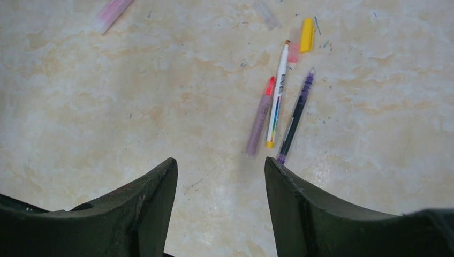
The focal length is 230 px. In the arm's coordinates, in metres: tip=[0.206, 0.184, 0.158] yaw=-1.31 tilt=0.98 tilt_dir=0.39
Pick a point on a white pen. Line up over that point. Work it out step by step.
White pen: pixel (282, 64)
Where the gripper would land: (243, 158)
Error right in the image ≈ 0.049 m
Error up in the image ≈ 0.114 m
Image right, in the arm's axes = (cos(yaw), sin(yaw)) = (cos(-1.31), sin(-1.31)) = (0.258, -0.966)
Image up, in the arm's axes = (-sin(yaw), cos(yaw)) = (0.966, 0.258)
Move = error right · image right + error up · image up = 0.049 · (0.258, -0.966) + 0.114 · (0.966, 0.258) = (0.123, -0.018) m
New position = tip + move = (0.206, 0.184) + (0.123, -0.018) = (0.329, 0.166) m
Length of the move = √(0.123² + (-0.018)²) = 0.124 m
Lined up before the move (within 0.02 m)? 0.124 ≥ 0.02, so no
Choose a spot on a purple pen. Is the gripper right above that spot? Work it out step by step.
Purple pen: pixel (267, 98)
Where the gripper would land: (243, 158)
Error right in the image ≈ 0.030 m
Error up in the image ≈ 0.072 m
Image right, in the arm's axes = (cos(yaw), sin(yaw)) = (cos(-1.31), sin(-1.31)) = (0.258, -0.966)
Image up, in the arm's axes = (-sin(yaw), cos(yaw)) = (0.966, 0.258)
Move = error right · image right + error up · image up = 0.030 · (0.258, -0.966) + 0.072 · (0.966, 0.258) = (0.077, -0.010) m
New position = tip + move = (0.206, 0.184) + (0.077, -0.010) = (0.283, 0.174) m
Length of the move = √(0.077² + (-0.010)²) = 0.078 m
Lined up (within 0.02 m)? 0.078 ≥ 0.02, so no
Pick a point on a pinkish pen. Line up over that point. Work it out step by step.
Pinkish pen: pixel (114, 13)
Where the gripper would land: (243, 158)
Error right in the image ≈ -0.188 m
Error up in the image ≈ 0.207 m
Image right, in the arm's axes = (cos(yaw), sin(yaw)) = (cos(-1.31), sin(-1.31)) = (0.258, -0.966)
Image up, in the arm's axes = (-sin(yaw), cos(yaw)) = (0.966, 0.258)
Move = error right · image right + error up · image up = -0.188 · (0.258, -0.966) + 0.207 · (0.966, 0.258) = (0.151, 0.235) m
New position = tip + move = (0.206, 0.184) + (0.151, 0.235) = (0.357, 0.419) m
Length of the move = √(0.151² + 0.235²) = 0.279 m
Lined up before the move (within 0.02 m)? 0.279 ≥ 0.02, so no
